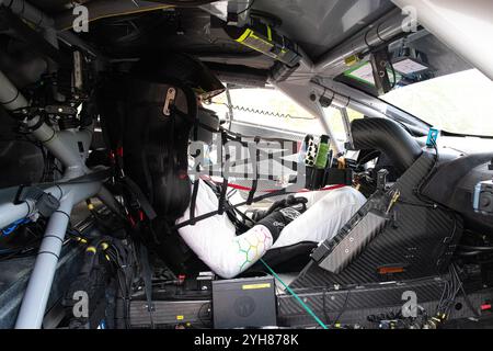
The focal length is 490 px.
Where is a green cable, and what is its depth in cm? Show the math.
Position in the image: (295, 296)
Endpoints: (261, 259), (327, 328)
Apparent span = sqrt((327 - 261)^2 + (328 - 259)^2) = 95 px
Physical span ≈ 34.1 cm
Distance from the camera = focal length * physical span / apparent span = 490 * 34.1 / 95 = 175.9 cm
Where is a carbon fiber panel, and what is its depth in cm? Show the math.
Position in the image: (399, 240)
Endpoints: (291, 286), (445, 210)
Apparent span = sqrt((445 - 291)^2 + (286 - 210)^2) = 172 px
Physical span ≈ 63.0 cm
Distance from the camera = focal length * physical span / apparent span = 490 * 63.0 / 172 = 179.5 cm
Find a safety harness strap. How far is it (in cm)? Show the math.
Position in the image: (256, 173)
Endpoints: (250, 204), (259, 137)
Apparent span = sqrt((259 - 250)^2 + (204 - 137)^2) = 68 px
Physical span ≈ 25.0 cm
Distance from the camera = focal length * physical span / apparent span = 490 * 25.0 / 68 = 180.1 cm
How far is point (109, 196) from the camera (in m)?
1.931
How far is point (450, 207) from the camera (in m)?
1.776
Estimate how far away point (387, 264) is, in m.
1.819
